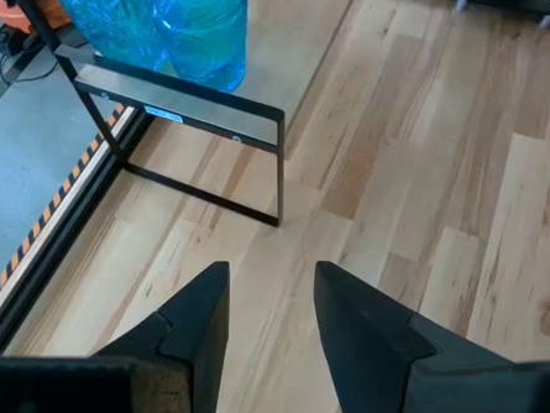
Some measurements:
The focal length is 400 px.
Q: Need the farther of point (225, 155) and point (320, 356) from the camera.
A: Point (225, 155)
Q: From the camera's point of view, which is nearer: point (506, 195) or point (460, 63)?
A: Point (506, 195)
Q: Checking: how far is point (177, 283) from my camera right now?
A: 16.1 inches
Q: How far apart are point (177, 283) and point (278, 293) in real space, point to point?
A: 4.1 inches
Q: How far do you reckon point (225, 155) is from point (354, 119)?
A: 6.4 inches
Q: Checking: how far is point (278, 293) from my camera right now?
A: 15.9 inches
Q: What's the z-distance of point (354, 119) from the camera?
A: 19.5 inches
